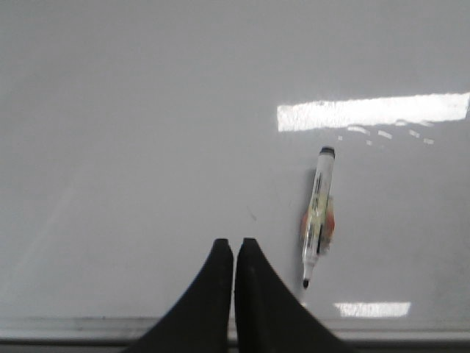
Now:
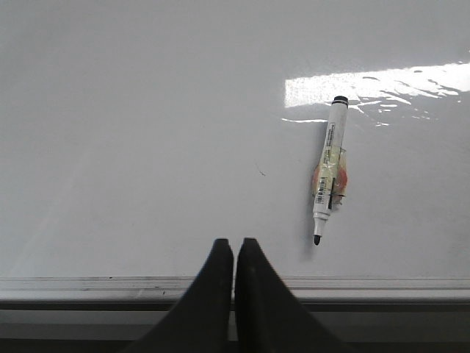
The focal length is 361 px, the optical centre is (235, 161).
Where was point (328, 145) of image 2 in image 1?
[316, 193]
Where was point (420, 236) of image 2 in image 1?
[403, 281]
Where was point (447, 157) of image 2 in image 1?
[428, 205]
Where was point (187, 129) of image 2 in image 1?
[183, 171]
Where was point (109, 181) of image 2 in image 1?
[105, 220]
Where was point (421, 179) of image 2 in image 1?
[404, 225]
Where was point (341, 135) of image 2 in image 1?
[328, 184]
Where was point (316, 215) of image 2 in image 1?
[305, 260]
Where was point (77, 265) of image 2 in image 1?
[72, 304]
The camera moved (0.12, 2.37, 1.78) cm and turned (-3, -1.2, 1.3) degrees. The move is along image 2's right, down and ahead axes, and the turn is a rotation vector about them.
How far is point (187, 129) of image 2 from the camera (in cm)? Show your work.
In image 1: (183, 171)
Lens distortion: small
Corrected for the turn = (183, 171) rotated by (3, 1.2, -1.3) degrees = (191, 153)
Shift in y = 153 - 129 = 24 px
Pixels from centre = 153 - 161 = -8 px
Depth = (focal length * move down - pixels from centre * move ahead) / shift = (361 * 2.37 - (-8) * 1.78) / 24 = (855.57 - (-14.24)) / 24 = 869.81 / 24 = 36.2 cm
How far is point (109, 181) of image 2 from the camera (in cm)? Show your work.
In image 1: (105, 220)
Lens distortion: small
Corrected for the turn = (105, 220) rotated by (3, 1.2, -1.3) degrees = (116, 203)
Shift in y = 203 - 181 = 22 px
Pixels from centre = 203 - 161 = 42 px
Depth = (focal length * move down - pixels from centre * move ahead) / shift = (361 * 2.37 - 42 * 1.78) / 22 = (855.57 - 74.76) / 22 = 780.81 / 22 = 35.5 cm
